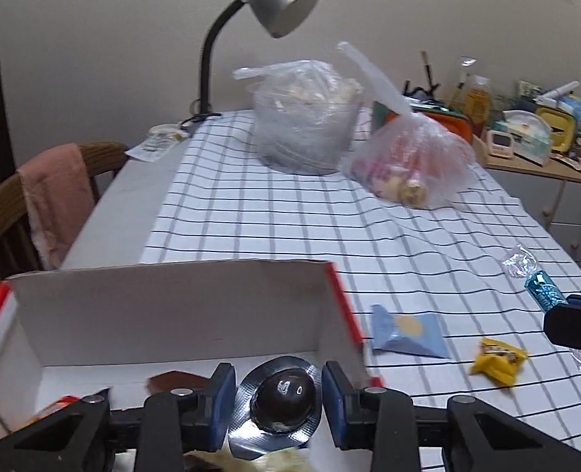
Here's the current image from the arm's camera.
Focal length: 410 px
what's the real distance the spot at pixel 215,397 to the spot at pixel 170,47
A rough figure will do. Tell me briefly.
1.05 meters or so.
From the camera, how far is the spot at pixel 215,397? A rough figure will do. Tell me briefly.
I'd estimate 0.11 meters.
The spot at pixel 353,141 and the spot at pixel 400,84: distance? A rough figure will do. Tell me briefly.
Around 0.45 meters.
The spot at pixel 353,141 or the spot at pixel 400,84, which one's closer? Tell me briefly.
Looks like the spot at pixel 353,141.
